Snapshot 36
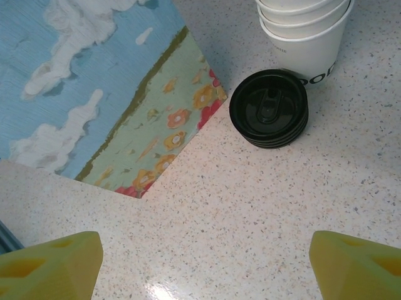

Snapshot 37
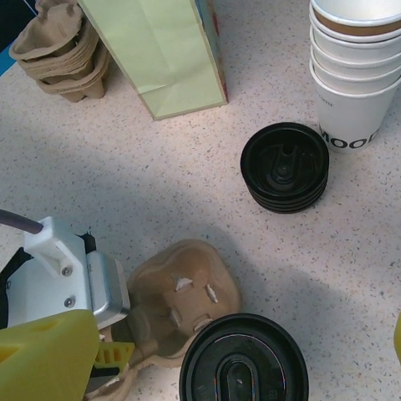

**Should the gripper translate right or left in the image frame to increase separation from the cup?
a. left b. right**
a

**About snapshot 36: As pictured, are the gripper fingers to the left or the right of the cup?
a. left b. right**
a

